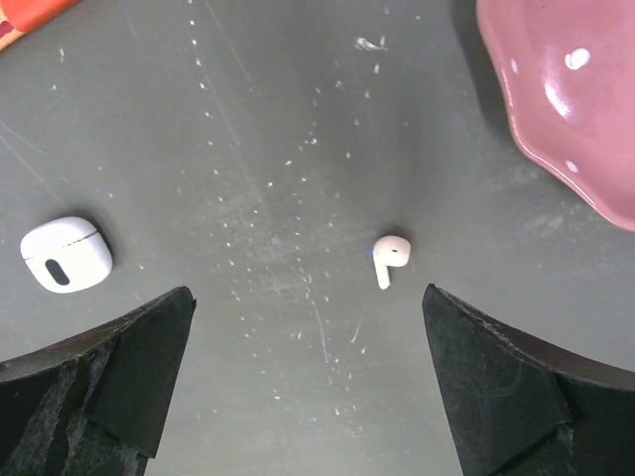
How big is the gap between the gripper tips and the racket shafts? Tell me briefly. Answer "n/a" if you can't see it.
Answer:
n/a
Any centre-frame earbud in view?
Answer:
Yes
